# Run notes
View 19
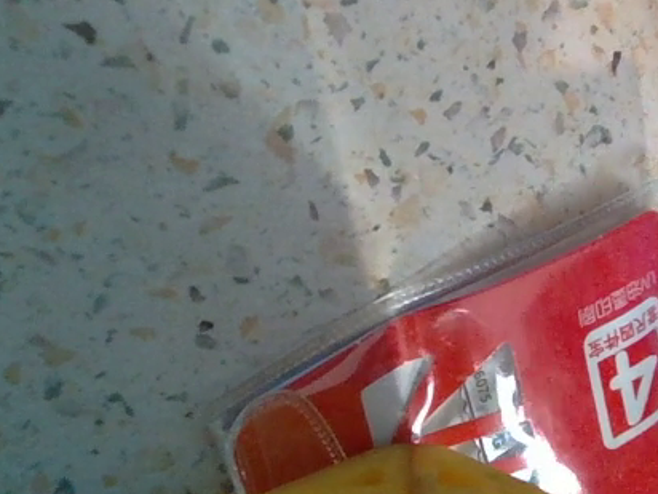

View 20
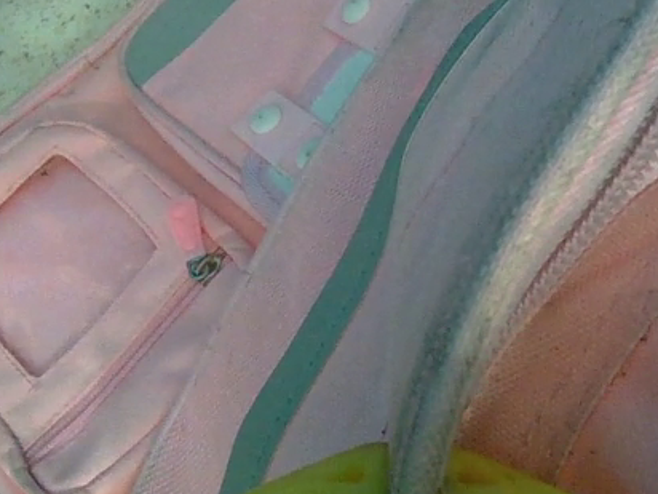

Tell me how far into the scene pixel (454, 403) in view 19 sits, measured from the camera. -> 0.089 metres
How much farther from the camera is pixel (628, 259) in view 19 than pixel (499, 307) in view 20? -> 0.029 metres
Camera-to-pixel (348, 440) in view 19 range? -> 0.085 metres
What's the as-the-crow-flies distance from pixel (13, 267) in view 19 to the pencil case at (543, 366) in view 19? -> 0.074 metres
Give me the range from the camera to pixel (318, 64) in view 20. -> 0.287 metres
